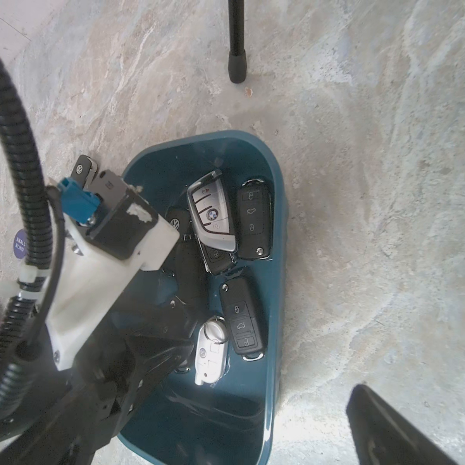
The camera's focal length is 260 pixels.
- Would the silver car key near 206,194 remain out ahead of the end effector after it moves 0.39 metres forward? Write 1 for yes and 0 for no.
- 0
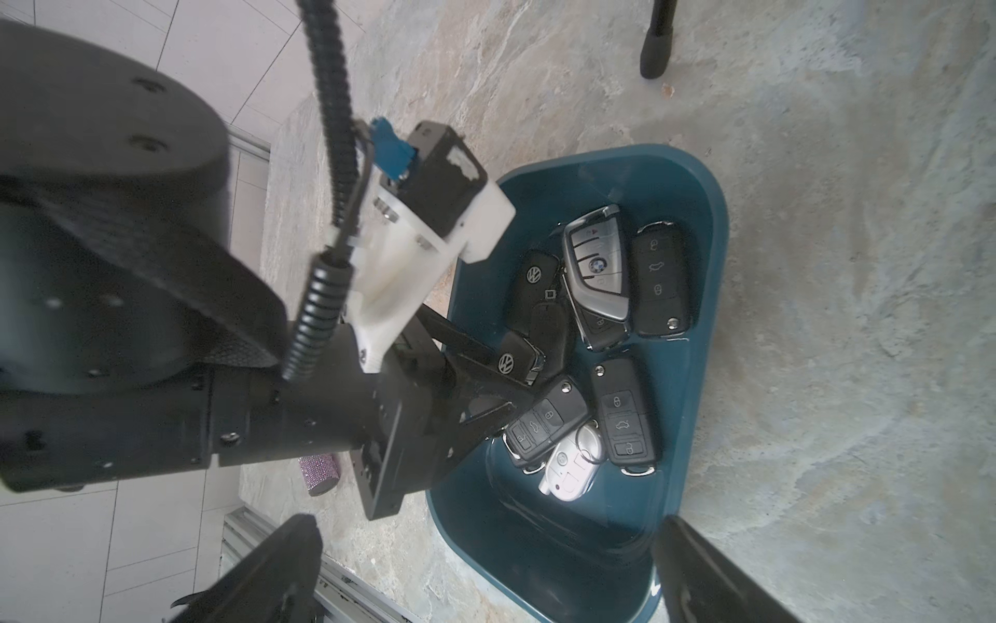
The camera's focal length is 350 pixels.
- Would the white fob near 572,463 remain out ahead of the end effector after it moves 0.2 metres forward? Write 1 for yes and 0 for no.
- 0
